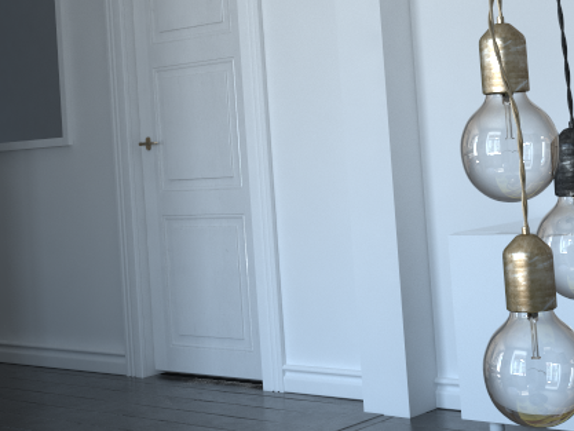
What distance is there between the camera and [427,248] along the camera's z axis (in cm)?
483

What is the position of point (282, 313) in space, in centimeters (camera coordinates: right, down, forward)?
(-2, 42, 539)

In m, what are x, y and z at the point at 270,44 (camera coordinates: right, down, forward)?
(-0.07, -0.75, 5.29)

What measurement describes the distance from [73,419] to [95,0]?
6.92 ft

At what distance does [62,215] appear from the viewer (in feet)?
20.9

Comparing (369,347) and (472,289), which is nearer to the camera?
(472,289)

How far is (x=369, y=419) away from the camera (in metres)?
4.74

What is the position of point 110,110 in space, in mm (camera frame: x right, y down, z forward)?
(-870, -520, 6005)

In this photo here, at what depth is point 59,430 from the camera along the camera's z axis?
4997 mm

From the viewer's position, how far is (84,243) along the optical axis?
20.6ft

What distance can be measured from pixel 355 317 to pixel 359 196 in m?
0.60

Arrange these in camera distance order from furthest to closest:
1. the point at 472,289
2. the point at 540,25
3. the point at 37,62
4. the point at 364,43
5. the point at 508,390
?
the point at 37,62, the point at 364,43, the point at 540,25, the point at 472,289, the point at 508,390

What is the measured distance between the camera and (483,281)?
4.00m

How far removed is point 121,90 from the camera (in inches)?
234

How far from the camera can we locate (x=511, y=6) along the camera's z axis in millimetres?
4464

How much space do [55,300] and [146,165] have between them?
3.22 feet

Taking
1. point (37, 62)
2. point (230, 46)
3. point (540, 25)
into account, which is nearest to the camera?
point (540, 25)

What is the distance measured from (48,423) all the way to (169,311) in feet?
3.25

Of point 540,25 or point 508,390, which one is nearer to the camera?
point 508,390

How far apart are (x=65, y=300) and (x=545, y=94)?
303 cm

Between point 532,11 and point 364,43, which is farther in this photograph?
point 364,43

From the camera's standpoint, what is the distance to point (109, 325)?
619cm

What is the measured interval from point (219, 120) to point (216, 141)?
0.32 feet
